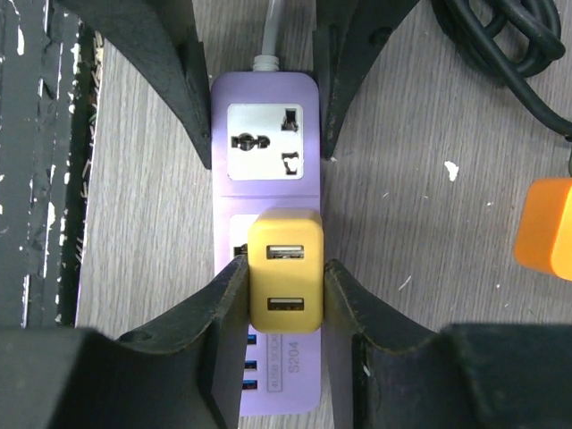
- depth of the spot at pixel x=522, y=297
- 20.5 cm
- Could you figure out which of the spot at pixel x=253, y=112 and the spot at pixel x=543, y=284 is farther away?
- the spot at pixel x=543, y=284
- Which object has the greater depth, the spot at pixel x=441, y=154 or the spot at pixel x=335, y=301?
- the spot at pixel x=441, y=154
